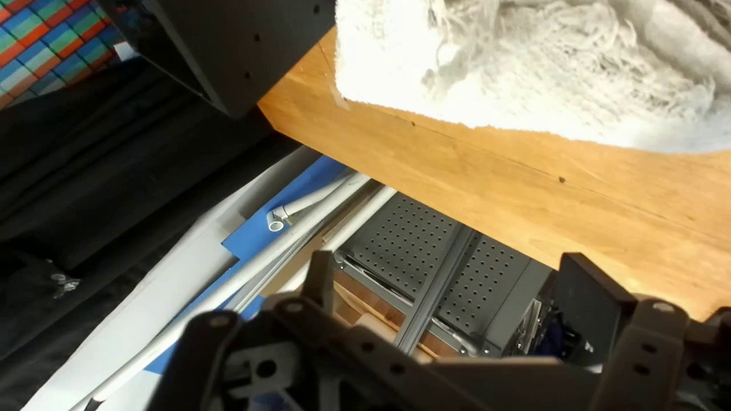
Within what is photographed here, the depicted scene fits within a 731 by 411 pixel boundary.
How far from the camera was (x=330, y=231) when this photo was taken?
1243mm

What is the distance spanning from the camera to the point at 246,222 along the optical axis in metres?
1.284

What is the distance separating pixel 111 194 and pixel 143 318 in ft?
2.126

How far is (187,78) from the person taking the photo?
0.223 m

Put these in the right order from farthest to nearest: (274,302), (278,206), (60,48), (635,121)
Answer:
(278,206), (60,48), (635,121), (274,302)

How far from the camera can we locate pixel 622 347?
91 mm

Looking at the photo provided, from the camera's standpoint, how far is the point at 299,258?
1.349m

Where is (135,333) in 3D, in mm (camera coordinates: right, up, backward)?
(-667, -363, -1206)

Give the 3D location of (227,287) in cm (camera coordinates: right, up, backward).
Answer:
(-31.1, -17.9, -93.0)

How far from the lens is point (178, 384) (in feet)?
0.281

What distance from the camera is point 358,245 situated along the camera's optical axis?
3.904 feet

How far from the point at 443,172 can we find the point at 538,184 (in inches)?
4.25

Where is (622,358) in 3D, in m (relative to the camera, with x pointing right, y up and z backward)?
(0.053, -0.031, -0.087)

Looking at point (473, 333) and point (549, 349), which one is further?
point (549, 349)

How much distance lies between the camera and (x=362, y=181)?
97.8 centimetres

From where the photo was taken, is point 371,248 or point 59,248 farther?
point 371,248

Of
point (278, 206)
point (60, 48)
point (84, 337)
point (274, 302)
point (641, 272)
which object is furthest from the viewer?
point (278, 206)

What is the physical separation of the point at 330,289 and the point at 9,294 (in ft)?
2.444

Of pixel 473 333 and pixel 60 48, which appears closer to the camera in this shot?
pixel 60 48

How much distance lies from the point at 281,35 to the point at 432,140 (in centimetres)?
20.7

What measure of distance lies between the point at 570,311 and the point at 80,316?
93.0 cm

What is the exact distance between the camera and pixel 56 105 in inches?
23.58

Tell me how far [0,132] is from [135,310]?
0.725 m
